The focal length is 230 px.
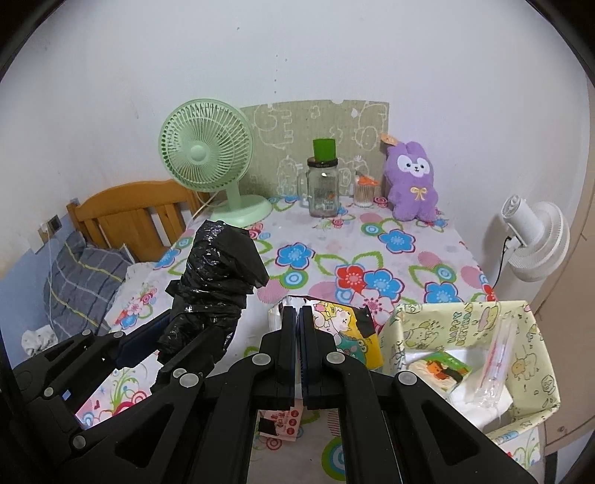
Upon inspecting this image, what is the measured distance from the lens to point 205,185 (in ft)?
1.52

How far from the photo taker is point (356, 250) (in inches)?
17.32

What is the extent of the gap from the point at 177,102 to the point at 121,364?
73.0cm

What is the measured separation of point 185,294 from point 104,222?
3.600 feet

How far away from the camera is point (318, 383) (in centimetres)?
7.0

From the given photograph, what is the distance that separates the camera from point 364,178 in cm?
53.9

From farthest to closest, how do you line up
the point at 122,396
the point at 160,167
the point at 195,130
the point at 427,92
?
the point at 160,167 > the point at 427,92 > the point at 195,130 > the point at 122,396

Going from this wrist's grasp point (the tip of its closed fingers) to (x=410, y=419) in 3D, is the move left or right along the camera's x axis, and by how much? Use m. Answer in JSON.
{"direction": "right", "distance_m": 0.031}

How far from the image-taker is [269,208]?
60.4 cm

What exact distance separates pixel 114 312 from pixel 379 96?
2.984 ft

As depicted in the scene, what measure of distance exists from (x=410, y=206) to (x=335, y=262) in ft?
0.82

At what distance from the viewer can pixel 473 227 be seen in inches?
25.07

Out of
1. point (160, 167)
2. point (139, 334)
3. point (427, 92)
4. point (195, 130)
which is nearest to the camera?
point (139, 334)

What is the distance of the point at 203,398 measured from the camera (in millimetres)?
60

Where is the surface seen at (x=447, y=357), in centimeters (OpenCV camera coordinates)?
(17.1, 11.6, 19.8)

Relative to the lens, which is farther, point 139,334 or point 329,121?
point 329,121

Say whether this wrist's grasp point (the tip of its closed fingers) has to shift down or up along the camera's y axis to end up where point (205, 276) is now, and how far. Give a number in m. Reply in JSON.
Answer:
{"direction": "up", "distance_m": 0.024}

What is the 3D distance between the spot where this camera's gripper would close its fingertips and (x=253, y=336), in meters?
0.20

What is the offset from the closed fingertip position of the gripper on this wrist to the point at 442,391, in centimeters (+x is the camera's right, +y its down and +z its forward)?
(13.5, 8.9, 2.2)

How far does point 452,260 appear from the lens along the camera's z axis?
38.5 centimetres

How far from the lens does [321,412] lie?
0.21 m

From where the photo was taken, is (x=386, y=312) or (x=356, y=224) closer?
(x=386, y=312)

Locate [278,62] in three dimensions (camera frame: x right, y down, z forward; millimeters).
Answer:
(-44, -503, 441)

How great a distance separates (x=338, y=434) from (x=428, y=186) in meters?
0.54

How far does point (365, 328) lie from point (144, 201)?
87.2cm

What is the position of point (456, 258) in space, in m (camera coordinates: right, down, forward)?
(0.332, 0.007, 0.389)
